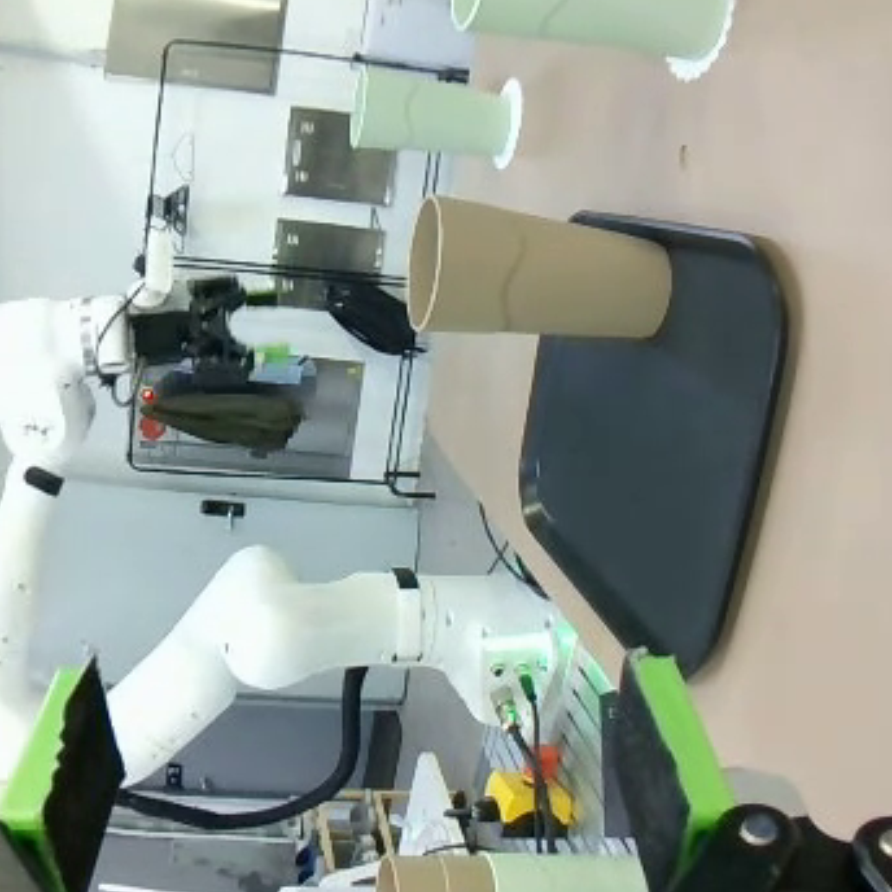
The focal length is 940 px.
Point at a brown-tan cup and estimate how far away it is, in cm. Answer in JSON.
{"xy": [491, 270], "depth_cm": 54.5}
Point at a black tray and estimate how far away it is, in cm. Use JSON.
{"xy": [646, 434], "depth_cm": 59.8}
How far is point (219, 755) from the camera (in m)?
5.134
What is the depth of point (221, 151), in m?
4.134
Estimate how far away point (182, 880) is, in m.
3.448
